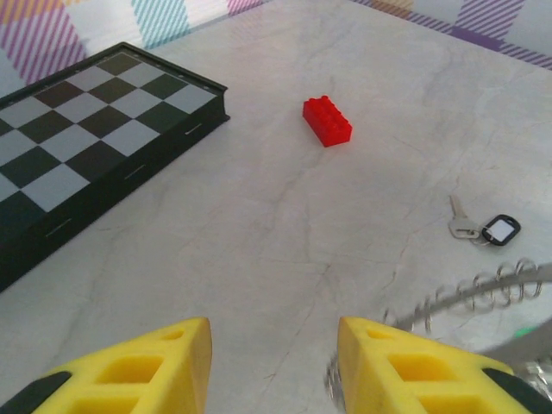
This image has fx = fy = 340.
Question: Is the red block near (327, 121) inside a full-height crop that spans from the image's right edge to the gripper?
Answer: yes

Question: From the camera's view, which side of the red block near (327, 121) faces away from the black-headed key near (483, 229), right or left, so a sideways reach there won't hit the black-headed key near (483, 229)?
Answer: left

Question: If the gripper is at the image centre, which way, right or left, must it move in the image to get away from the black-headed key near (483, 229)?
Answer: left

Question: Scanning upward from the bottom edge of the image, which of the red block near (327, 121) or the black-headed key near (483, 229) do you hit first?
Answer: the black-headed key

